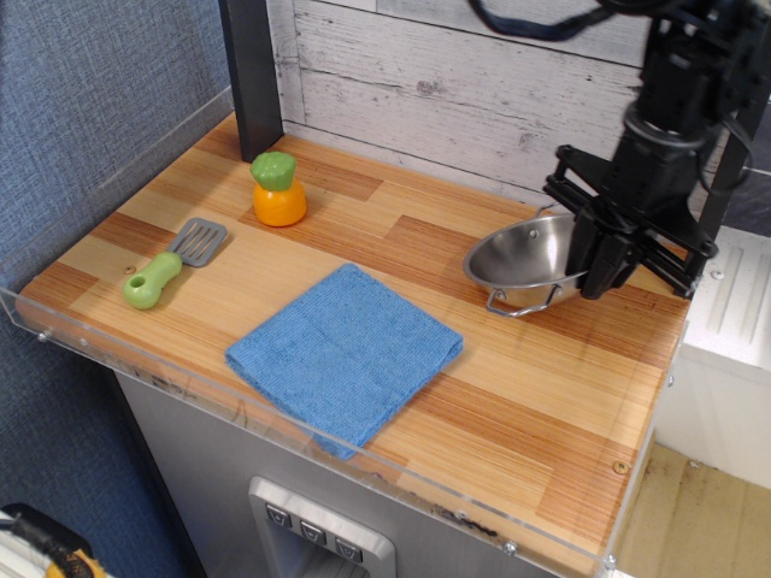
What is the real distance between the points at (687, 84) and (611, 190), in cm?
7.0
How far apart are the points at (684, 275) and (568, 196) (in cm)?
7.8
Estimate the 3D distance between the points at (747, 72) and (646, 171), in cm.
6.1
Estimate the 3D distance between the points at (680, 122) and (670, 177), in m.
0.04
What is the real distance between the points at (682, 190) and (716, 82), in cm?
7.2
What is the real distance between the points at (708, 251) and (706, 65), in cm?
8.9
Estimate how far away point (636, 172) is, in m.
0.36
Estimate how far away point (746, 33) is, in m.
0.30
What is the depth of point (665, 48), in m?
0.33
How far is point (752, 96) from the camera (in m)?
0.34
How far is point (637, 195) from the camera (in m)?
0.37
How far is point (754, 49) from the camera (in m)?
0.31
